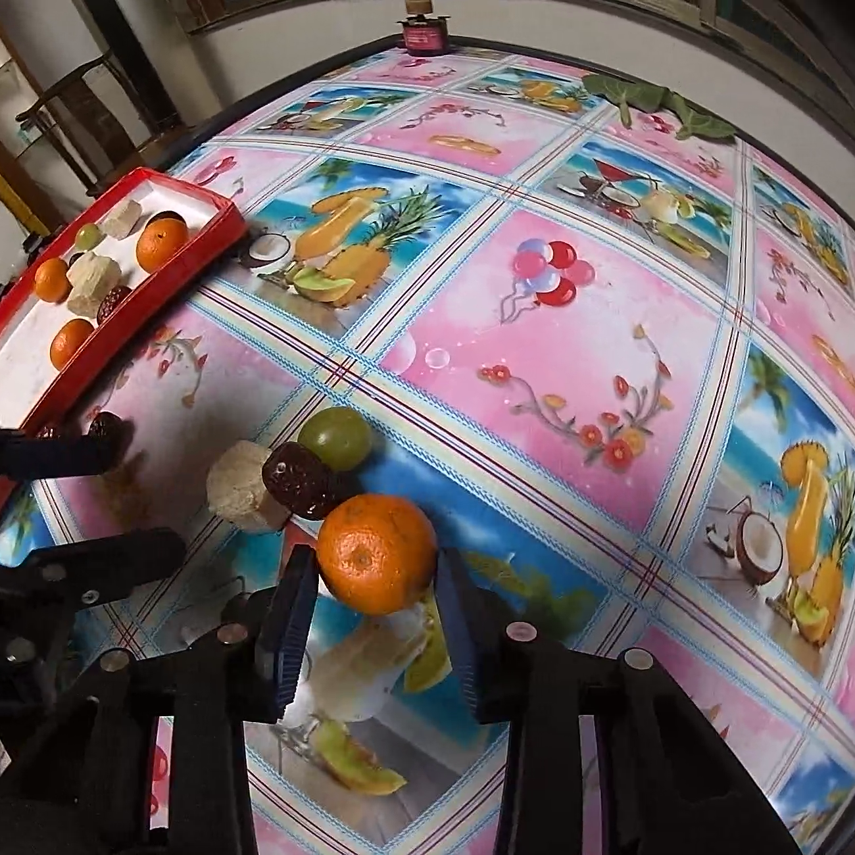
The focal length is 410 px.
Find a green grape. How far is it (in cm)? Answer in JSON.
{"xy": [338, 435], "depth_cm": 13.5}
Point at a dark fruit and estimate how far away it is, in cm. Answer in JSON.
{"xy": [119, 292], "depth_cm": 19.6}
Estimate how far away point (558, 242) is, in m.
0.172
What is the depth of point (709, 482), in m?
0.121
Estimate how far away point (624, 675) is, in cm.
6.0
